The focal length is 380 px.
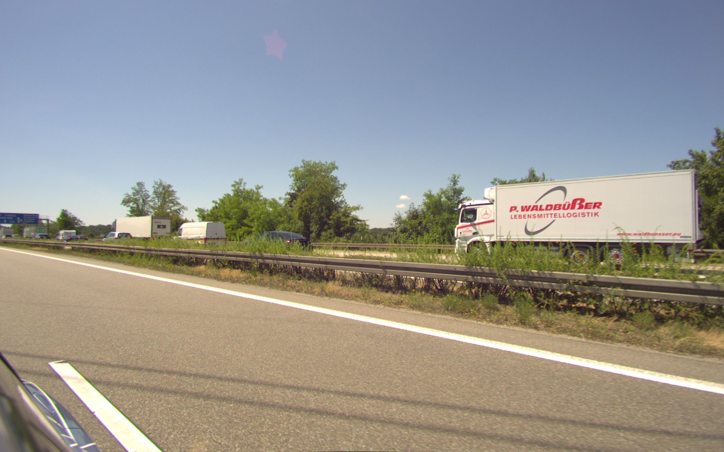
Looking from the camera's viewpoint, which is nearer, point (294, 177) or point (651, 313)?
point (651, 313)

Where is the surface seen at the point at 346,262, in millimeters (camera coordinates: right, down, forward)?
(-251, 933, 9542)

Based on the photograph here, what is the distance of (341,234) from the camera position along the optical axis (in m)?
43.6

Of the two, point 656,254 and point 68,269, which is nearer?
point 656,254

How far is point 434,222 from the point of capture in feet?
112

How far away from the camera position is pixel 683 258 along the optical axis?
224 inches

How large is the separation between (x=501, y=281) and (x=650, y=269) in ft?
7.32

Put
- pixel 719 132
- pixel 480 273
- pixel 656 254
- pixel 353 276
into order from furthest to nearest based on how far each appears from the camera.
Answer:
pixel 719 132 > pixel 353 276 > pixel 480 273 > pixel 656 254

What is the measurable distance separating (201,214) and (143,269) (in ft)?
173

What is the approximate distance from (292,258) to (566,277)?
23.2 feet

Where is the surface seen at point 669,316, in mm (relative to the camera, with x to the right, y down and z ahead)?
(4644, 1329, 5576)

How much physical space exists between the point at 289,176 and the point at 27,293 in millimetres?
47176

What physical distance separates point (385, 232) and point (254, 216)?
20020 millimetres

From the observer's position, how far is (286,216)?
46612 millimetres

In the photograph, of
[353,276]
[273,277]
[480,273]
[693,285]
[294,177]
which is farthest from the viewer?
[294,177]

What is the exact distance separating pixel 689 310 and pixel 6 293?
13779 millimetres

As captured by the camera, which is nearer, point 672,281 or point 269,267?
point 672,281

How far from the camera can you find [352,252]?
10.0m

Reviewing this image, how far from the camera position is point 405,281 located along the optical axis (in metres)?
8.98

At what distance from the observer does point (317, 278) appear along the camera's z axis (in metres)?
11.2

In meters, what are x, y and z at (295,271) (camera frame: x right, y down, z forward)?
(-1.92, 1.44, 11.78)

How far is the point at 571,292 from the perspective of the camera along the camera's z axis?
20.9ft

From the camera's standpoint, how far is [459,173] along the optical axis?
32391 mm
